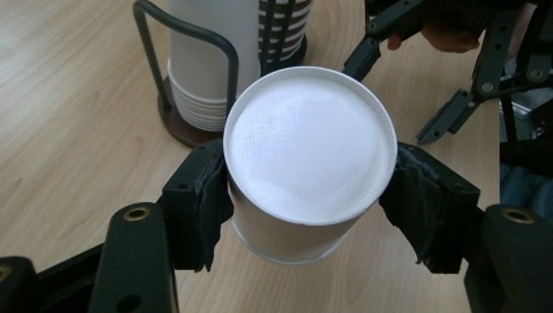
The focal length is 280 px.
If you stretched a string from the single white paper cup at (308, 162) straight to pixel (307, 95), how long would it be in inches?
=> Approx. 0.9 inches.
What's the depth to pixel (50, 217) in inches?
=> Approx. 8.6 inches.
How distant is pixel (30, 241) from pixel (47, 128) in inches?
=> Approx. 3.9 inches.
